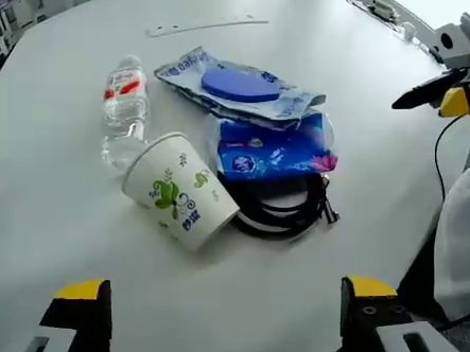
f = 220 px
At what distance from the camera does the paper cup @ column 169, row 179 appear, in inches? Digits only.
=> 6.4
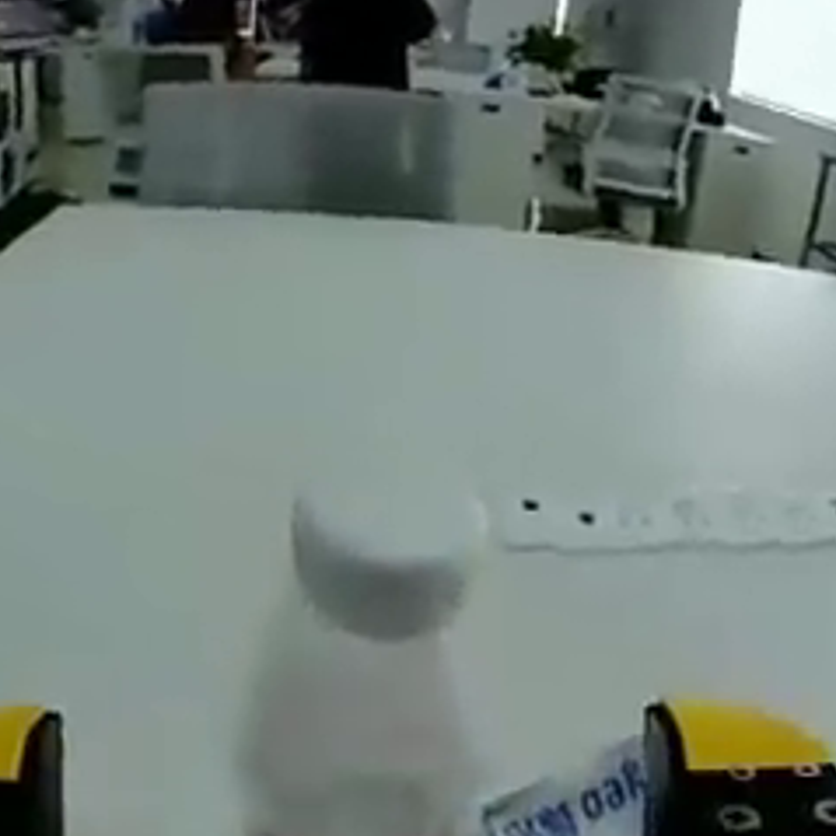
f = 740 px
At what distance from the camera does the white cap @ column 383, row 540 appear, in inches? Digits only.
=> 4.3
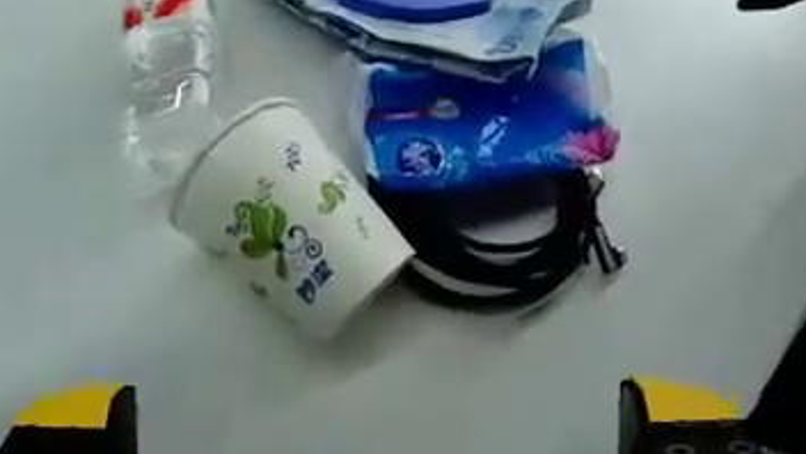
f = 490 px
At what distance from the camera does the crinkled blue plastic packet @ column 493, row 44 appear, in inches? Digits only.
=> 8.7
